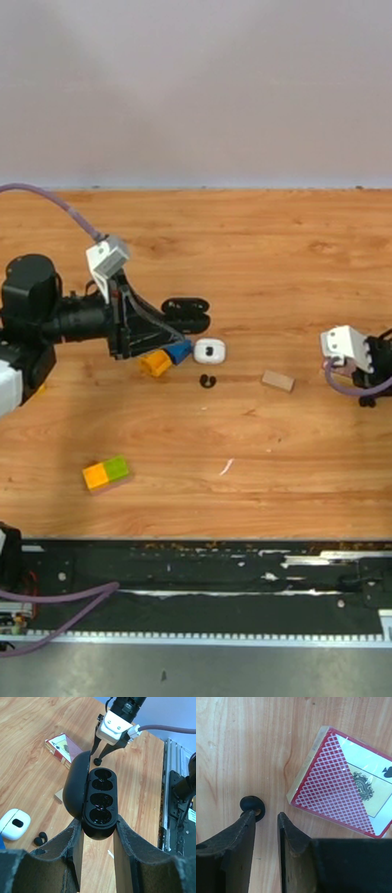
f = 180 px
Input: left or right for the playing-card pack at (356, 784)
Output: Right.
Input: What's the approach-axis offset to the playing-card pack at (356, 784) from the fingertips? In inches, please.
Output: 0.4 inches.
